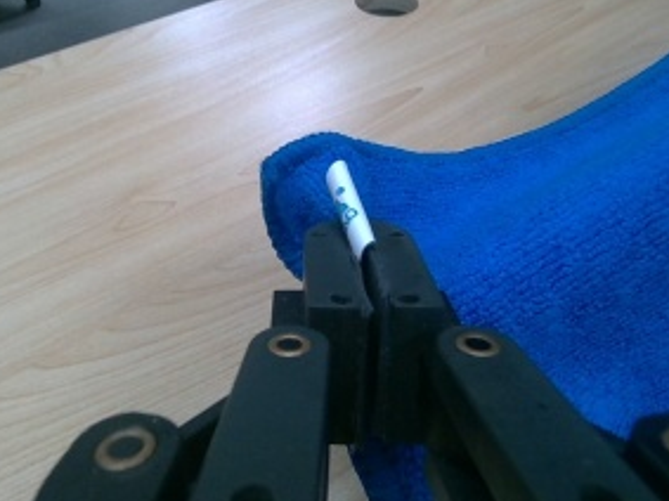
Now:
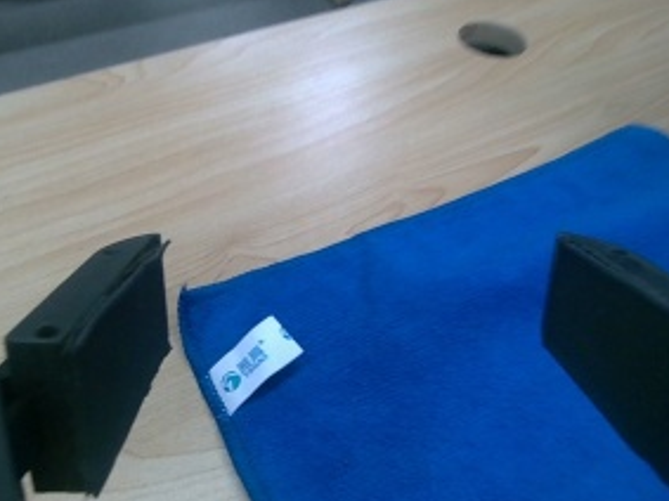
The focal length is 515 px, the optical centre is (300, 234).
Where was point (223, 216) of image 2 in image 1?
[128, 171]
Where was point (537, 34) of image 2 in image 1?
out of view
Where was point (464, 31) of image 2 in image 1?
out of view
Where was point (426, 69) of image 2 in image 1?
[323, 33]
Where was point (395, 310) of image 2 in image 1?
hidden
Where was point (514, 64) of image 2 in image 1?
[405, 21]
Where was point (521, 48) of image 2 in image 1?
[412, 7]
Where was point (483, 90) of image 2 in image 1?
[374, 46]
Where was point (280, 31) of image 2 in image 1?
[189, 14]
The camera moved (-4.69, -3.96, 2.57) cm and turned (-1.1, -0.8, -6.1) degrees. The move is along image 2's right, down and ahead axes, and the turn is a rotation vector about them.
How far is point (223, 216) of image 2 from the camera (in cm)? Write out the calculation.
Same point in image 1: (128, 171)
Lens distortion: small
Without the rotation = (128, 171) rotated by (1.1, 0.8, 6.1) degrees = (144, 144)
Disparity in x = 144 − 223 = -79 px
Pixels from centre = 144 − 300 = -156 px
Depth = (focal length × move right − pixels from centre × move ahead) ÷ disparity = (515 × (-4.69) − (-156) × 2.57) ÷ (-79) = (-2415.35 − (-400.92)) ÷ (-79) = -2014.43 ÷ (-79) = 25.5 cm
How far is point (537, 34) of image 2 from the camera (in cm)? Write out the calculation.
Same point in image 1: out of view, so can't triangulate
Estimated depth ≈ 37.9 cm
